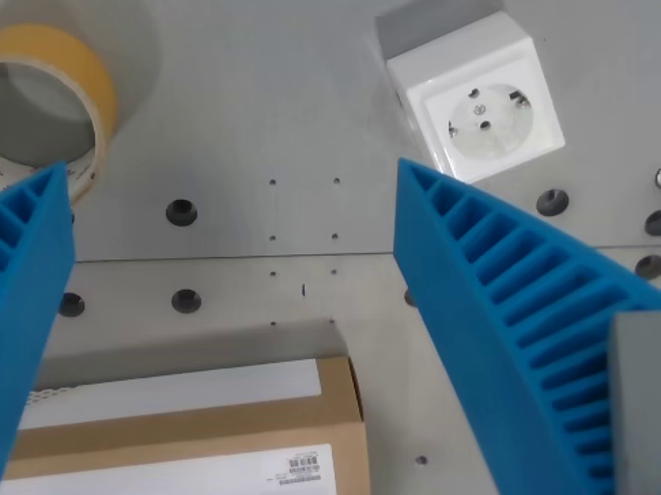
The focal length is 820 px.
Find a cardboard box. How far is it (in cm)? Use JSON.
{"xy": [272, 427], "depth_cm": 46.7}
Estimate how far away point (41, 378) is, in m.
0.52
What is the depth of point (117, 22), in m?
0.42
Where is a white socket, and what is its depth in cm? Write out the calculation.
Position in the image: (472, 87)
Edge pixels: (451, 33), (505, 169)
Apparent size = sqrt((505 - 451)^2 + (169 - 33)^2) = 146 px
Real size: about 7.5 cm
Distance from the camera = focal length * real size / apparent size = 820 * 7.5 / 146 = 42.1 cm
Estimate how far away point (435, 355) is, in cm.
51.8
